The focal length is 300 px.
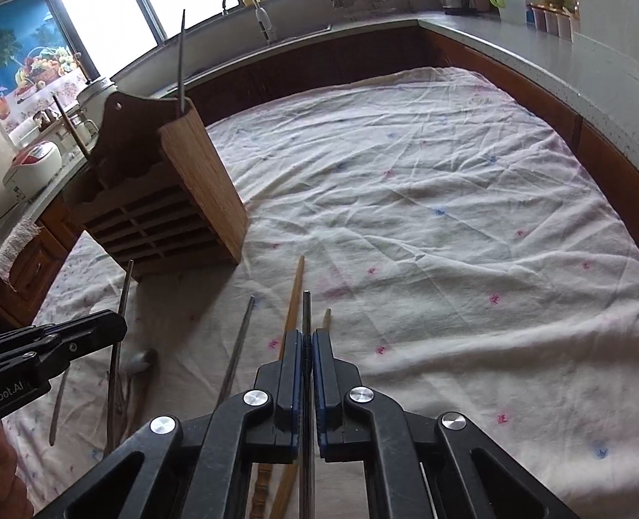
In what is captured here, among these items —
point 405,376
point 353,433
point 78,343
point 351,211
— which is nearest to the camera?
point 353,433

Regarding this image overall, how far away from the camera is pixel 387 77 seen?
17.56 inches

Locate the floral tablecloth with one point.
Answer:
(443, 243)

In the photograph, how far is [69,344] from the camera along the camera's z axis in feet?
0.36

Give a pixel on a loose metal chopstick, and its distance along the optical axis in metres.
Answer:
(237, 354), 0.207 metres

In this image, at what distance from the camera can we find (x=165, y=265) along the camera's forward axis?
0.910ft

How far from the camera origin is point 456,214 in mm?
233

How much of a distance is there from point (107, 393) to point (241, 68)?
1.24 metres

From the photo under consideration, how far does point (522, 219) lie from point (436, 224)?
0.08 metres

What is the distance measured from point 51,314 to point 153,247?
27.9 cm

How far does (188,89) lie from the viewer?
1.09 meters

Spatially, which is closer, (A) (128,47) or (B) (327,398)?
(B) (327,398)

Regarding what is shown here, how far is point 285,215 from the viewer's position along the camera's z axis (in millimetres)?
296

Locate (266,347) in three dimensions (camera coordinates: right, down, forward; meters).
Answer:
(-0.037, 0.062, 0.205)

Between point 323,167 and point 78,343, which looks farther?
point 323,167

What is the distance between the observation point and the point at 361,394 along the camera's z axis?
80 millimetres

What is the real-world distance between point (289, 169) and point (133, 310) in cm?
24.1

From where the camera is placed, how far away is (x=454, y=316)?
180 mm

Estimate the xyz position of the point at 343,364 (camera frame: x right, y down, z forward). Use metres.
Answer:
(0.008, 0.035, 0.097)
